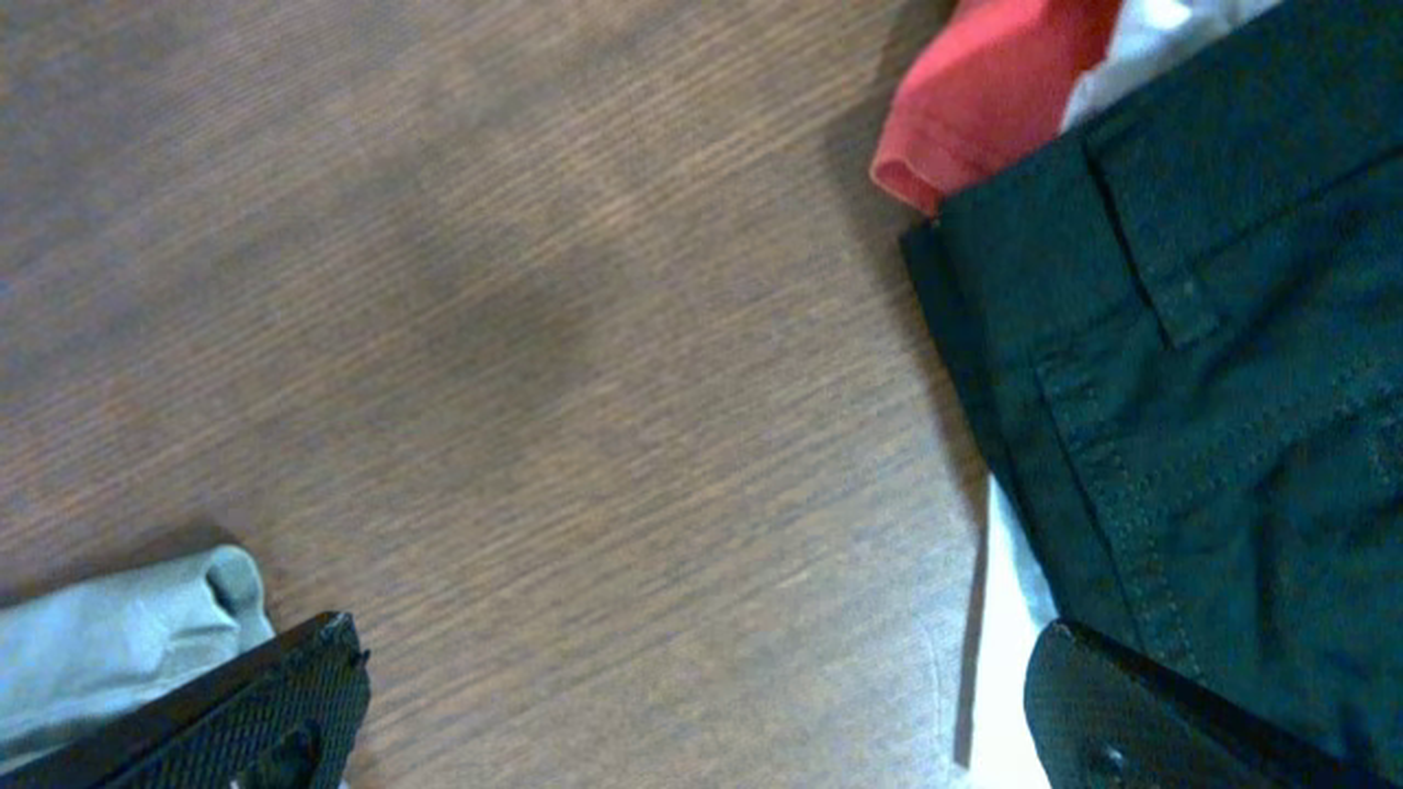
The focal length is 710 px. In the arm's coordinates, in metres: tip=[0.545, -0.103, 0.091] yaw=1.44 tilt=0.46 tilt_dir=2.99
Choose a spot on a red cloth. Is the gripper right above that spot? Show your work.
Red cloth: at (987, 86)
Where the gripper would land: (692, 533)
Offset right in the picture: about 0.074 m
Offset up in the picture: about 0.116 m
Picture right, in the arm's axes = (cos(yaw), sin(yaw)) = (cos(1.44), sin(1.44)) = (0.130, 0.991)
Picture up, in the arm's axes = (-sin(yaw), cos(yaw)) = (-0.991, 0.130)
Move = offset right * picture right + offset up * picture up = 0.074 * (0.130, 0.991) + 0.116 * (-0.991, 0.130) = (-0.105, 0.088) m
Goal = tip + move = (0.545, -0.103) + (-0.105, 0.088) = (0.440, -0.015) m
Distance to move = sqrt((-0.105)^2 + 0.088^2) = 0.137 m
Lined up (within 0.02 m)? 0.137 >= 0.02, so no
